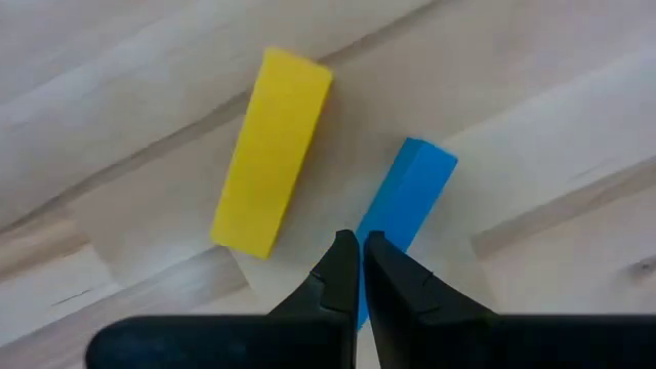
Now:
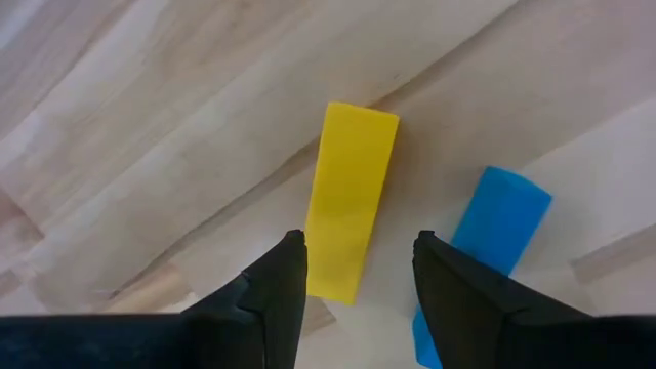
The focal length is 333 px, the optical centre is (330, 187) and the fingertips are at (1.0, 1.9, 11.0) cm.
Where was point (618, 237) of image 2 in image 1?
[518, 213]
